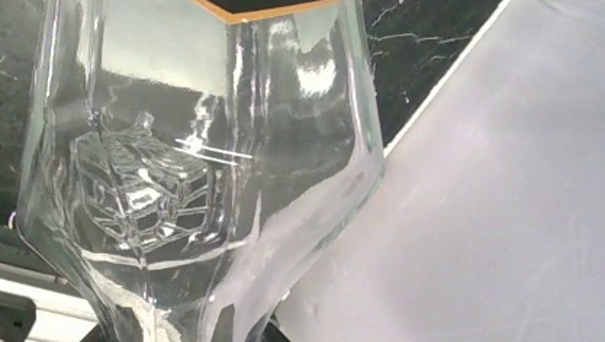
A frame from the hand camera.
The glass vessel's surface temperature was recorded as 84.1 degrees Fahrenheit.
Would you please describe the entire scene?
A transparent, angular glass vessel with an orange-gold edge fills much of the view, and a pattern of ridges is visible on or through its wall. Behind it are a dark surface with pale veins and a large, smooth, light grey area on the right. Bright reflections appear on the glass.
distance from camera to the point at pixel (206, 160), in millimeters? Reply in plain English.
Somewhere near 118 mm.
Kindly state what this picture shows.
The picture shows a close view of a clear, faceted glass vessel with an orange-gold rim.
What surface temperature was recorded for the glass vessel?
The recorded surface temperature of the glass vessel was 84.1 degrees Fahrenheit.
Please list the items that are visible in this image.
Glass vessel, dark marbled surface, pale flat panel
